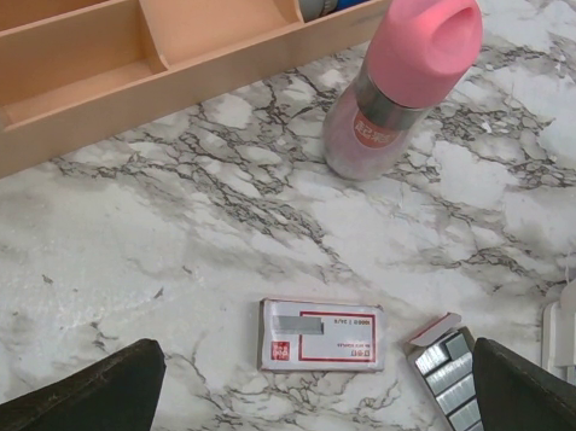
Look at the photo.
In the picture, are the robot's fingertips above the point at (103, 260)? no
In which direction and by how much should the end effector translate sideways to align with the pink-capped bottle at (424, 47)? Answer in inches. right 1.6 inches
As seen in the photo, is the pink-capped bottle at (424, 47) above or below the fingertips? above
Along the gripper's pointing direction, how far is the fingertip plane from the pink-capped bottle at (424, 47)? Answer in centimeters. approx. 11.9 centimeters
